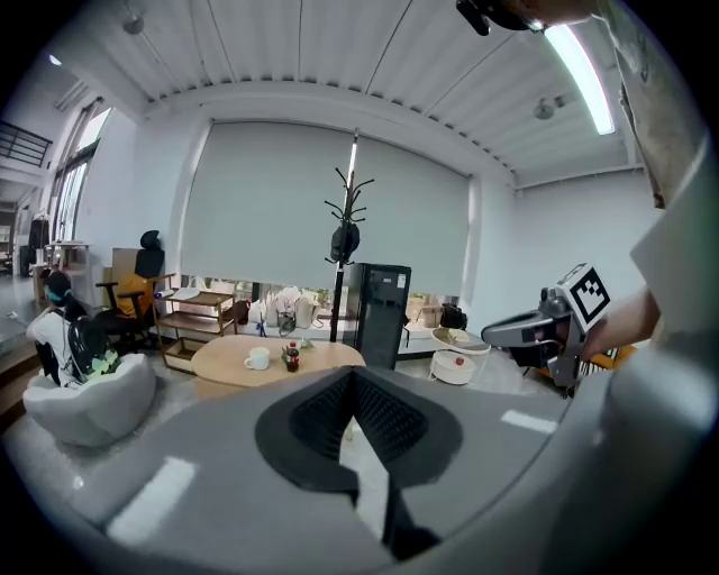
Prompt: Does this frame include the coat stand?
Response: Yep

